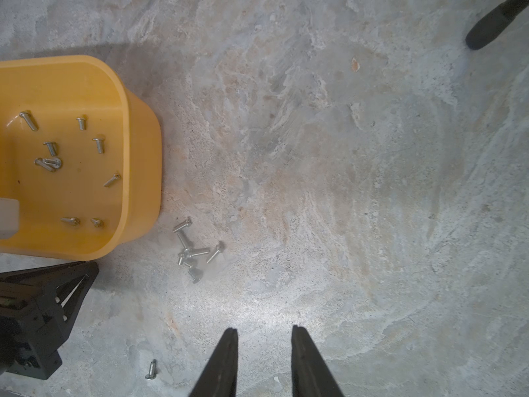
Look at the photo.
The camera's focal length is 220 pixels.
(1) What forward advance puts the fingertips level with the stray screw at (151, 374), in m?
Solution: 0.092 m.
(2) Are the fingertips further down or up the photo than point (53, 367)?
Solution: Up.
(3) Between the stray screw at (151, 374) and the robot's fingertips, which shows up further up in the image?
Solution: The robot's fingertips.
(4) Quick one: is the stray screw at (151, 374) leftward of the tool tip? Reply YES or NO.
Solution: YES.
